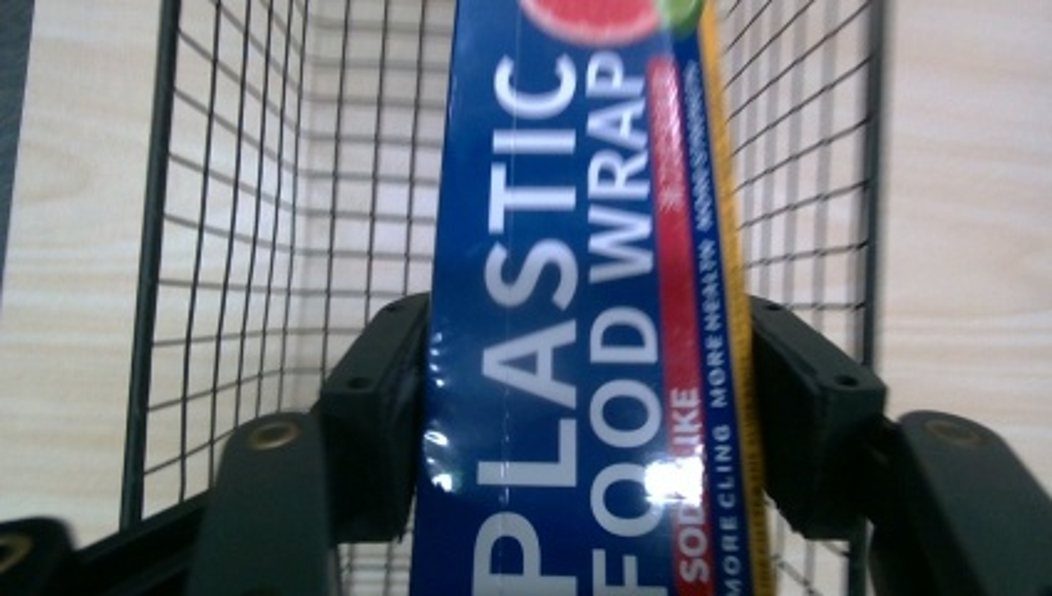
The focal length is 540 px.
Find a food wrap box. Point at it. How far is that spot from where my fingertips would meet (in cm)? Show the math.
Where the fingertips would meet: at (572, 334), depth: about 11.4 cm
Food wrap box: at (589, 487), depth: about 7.0 cm
Forward = object depth - fingertip depth = 7.0 - 11.4 = -4.4 cm
Right of the fingertips: about -0.1 cm
Down from the fingertips: about 1.7 cm
Straight-line distance = sqrt(forward^2 + right^2 + down^2) = sqrt((-4.4)^2 + (-0.1)^2 + 1.7^2) = 4.7 cm
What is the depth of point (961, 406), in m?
0.199
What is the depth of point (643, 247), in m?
0.079
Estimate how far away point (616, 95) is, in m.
0.086
